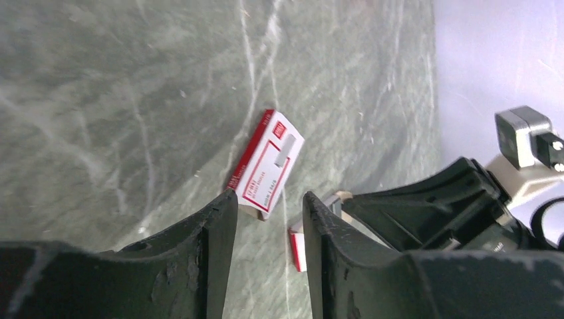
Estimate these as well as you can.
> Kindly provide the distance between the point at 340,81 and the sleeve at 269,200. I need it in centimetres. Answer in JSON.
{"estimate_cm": 13.8}
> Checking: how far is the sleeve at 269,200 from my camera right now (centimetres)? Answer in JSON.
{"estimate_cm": 20.0}
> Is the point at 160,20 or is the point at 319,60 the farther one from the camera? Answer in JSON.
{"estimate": "point at 319,60"}
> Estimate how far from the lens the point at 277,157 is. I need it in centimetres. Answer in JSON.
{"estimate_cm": 20.0}
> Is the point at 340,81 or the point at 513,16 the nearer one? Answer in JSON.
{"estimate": "point at 340,81"}
